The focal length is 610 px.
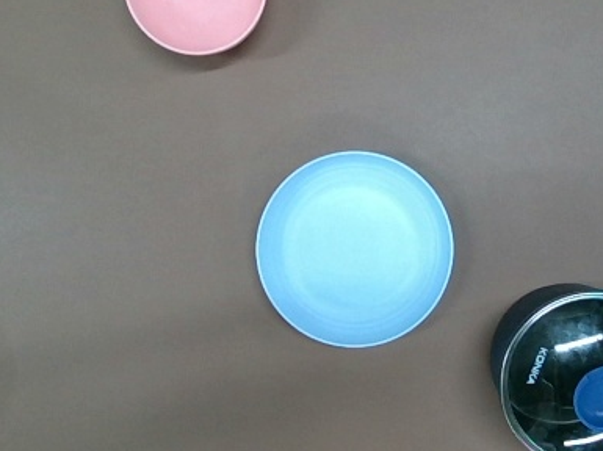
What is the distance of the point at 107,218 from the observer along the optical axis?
2.177 feet

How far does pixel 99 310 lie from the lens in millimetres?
668

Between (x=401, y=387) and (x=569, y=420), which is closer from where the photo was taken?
(x=569, y=420)

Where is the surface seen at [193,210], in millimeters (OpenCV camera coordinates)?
(-111, -15, 652)

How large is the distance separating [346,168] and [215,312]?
0.675 feet

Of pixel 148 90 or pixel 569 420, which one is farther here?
pixel 148 90

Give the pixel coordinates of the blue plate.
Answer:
(354, 249)

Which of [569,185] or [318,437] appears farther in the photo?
[318,437]

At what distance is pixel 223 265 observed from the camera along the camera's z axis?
2.132 feet

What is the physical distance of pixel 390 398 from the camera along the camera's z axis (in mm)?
631

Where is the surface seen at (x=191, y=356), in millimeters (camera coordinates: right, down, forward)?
(-115, 140, 657)

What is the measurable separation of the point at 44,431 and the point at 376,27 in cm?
55.6

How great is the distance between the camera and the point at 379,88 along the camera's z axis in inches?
24.43

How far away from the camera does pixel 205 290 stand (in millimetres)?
653

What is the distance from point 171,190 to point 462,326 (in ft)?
1.102

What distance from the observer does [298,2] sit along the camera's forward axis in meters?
0.627

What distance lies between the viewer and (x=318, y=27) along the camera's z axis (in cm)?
62.6

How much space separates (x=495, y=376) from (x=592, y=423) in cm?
10.8
